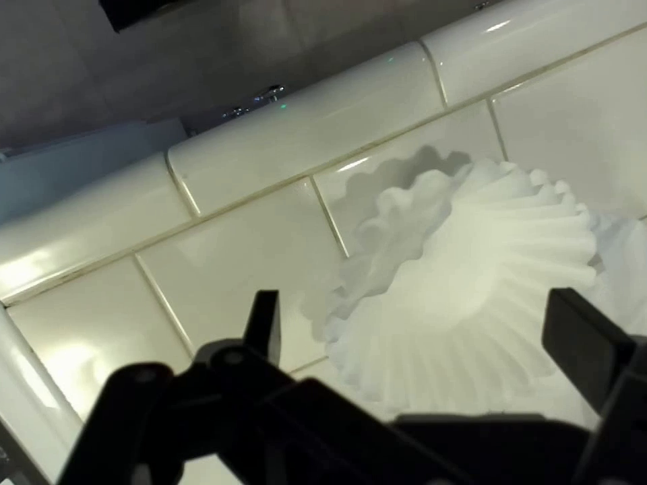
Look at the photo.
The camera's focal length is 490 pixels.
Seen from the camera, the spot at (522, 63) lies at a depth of 11.2in.
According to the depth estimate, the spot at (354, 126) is 11.1in from the camera.
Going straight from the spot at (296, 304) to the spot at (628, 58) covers 9.6in.
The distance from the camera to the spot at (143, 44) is 44.7in.
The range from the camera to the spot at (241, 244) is 11.5in.
